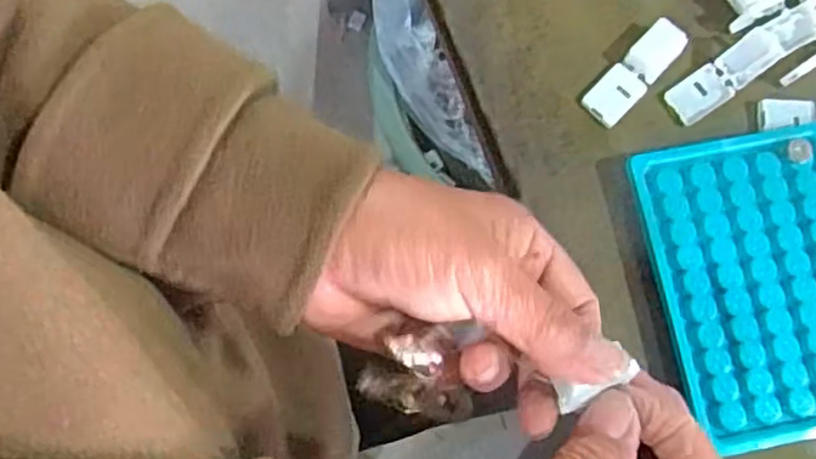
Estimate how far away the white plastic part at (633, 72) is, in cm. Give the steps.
Endpoints: (677, 26), (592, 116)
True size ≈ 5.7 cm
Size in pixels = √((677 - 592)² + (116 - 26)²) = 124 px
Focal length ≈ 770 px
Depth = focal length · true size / size in pixels = 770 · 5.7 / 124 = 35.4 cm
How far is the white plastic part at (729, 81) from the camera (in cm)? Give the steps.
Endpoints: (673, 112), (776, 39)
True size ≈ 5.8 cm
Size in pixels = √((776 - 673)² + (112 - 39)²) = 126 px
Depth = focal length · true size / size in pixels = 770 · 5.8 / 126 = 35.4 cm
